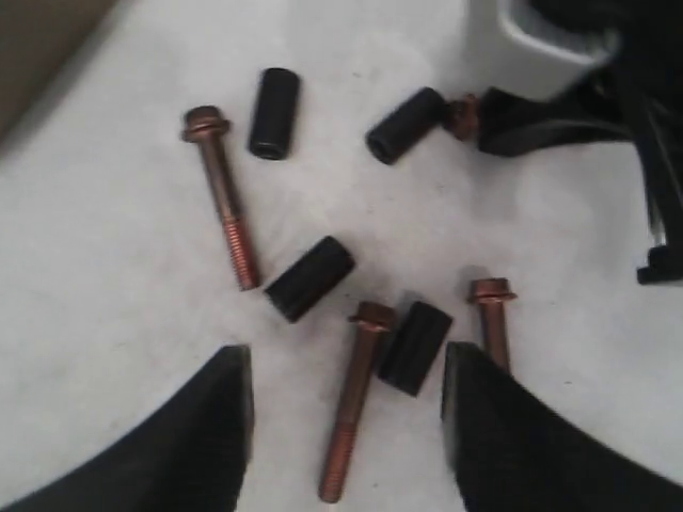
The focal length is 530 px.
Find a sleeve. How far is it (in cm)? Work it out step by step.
Pixel: (415, 348)
Endpoints: (393, 387), (433, 306)
Size in the image = √((433 - 393)² + (387 - 306)²) = 90 px
Actual size ≈ 3.4 cm
Depth = focal length · actual size / size in the image = 530 · 3.4 / 90 = 20.0 cm
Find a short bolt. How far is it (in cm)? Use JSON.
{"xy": [492, 319], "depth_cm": 21.5}
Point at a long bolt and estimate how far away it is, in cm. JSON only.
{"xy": [224, 192], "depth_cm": 20.5}
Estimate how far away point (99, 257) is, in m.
0.206
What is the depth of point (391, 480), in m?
0.207
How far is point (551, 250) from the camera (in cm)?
23.5
